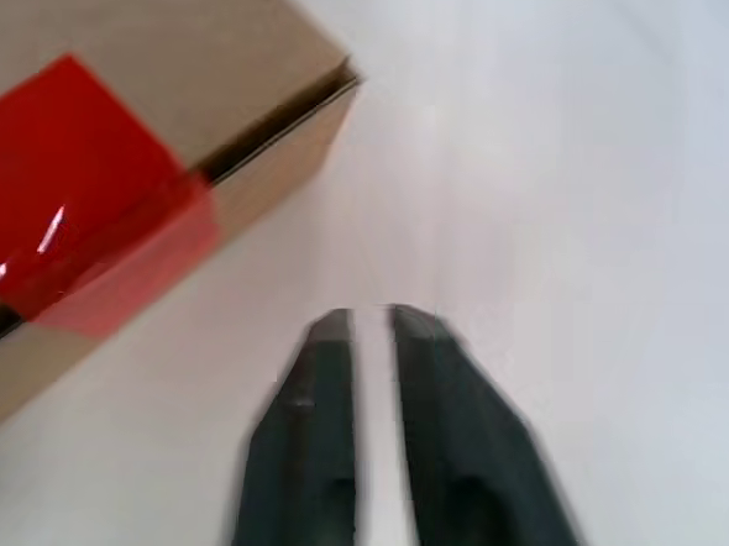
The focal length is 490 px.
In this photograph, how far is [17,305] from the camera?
92 millimetres

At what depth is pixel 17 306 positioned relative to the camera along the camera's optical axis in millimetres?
92

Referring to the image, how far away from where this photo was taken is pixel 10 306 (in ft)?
0.30

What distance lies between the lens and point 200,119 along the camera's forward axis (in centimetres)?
11.0

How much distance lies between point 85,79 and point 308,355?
0.08m

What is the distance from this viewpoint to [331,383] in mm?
69

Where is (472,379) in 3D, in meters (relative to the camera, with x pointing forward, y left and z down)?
(0.070, -0.016, 0.016)

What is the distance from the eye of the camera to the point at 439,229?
0.18m

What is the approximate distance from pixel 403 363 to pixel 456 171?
13.3 centimetres

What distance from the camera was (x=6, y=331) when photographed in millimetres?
92

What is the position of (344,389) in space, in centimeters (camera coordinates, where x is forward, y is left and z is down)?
(6.9, 0.3, 1.7)

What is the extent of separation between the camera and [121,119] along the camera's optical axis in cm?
10.4
